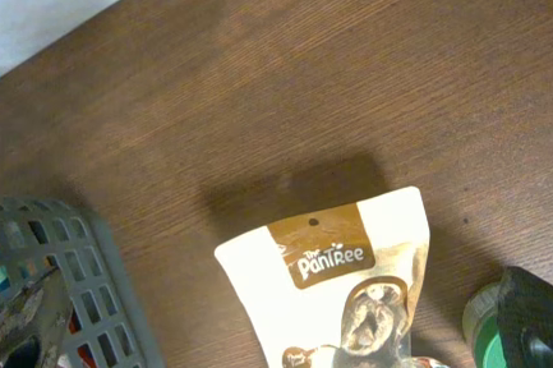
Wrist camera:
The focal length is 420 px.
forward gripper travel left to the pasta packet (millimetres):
180
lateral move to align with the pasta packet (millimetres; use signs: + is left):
-29
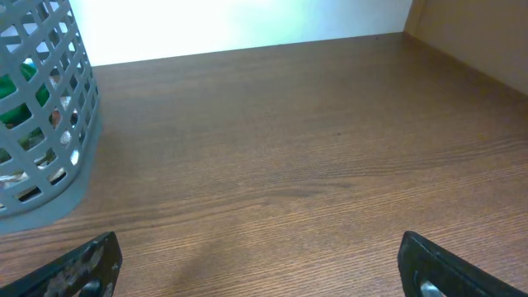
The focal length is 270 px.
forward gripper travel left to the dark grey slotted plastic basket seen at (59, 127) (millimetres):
161
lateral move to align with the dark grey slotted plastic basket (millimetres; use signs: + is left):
190
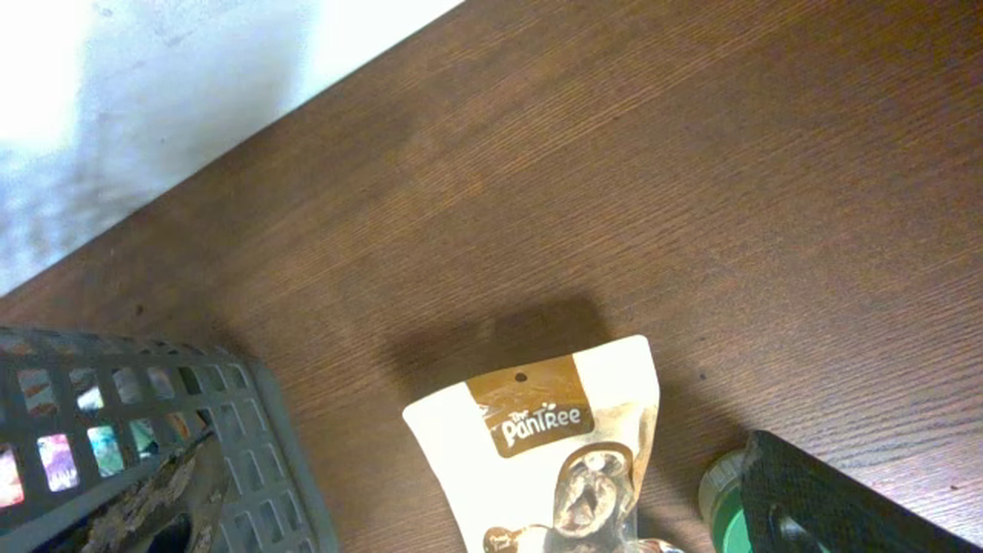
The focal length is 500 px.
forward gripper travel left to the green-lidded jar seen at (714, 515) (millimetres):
122
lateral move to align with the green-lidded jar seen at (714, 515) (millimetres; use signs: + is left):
-125
